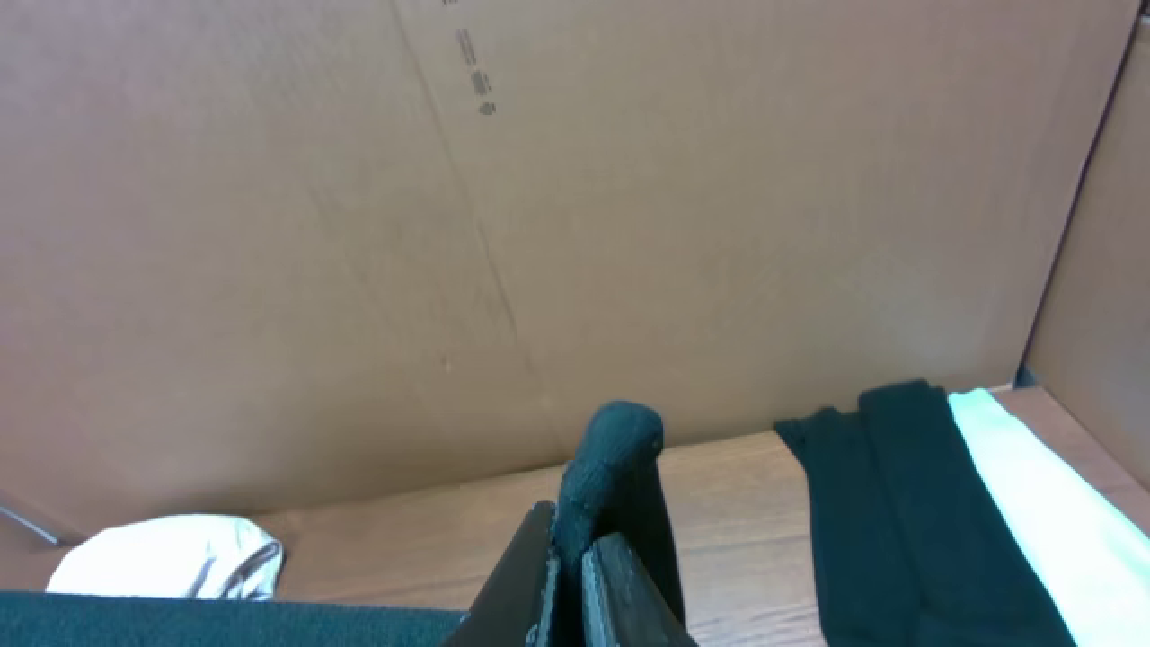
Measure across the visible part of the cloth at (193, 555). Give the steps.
Real size ≈ 29.7 cm
Endpoints: (68, 552), (282, 558)
Size in pixels = √((282 − 68)² + (558 − 552)²) = 214 px
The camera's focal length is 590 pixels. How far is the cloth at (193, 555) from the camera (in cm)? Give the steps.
Depth = focal length × real size ÷ size in pixels = 590 × 29.7 ÷ 214 = 81.9 cm
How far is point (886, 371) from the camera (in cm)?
80.9
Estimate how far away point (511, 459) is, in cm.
87.5
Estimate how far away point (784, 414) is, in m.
0.849
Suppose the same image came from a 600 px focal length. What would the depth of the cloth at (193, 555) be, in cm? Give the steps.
Depth = focal length × real size ÷ size in pixels = 600 × 29.7 ÷ 214 = 83.3 cm
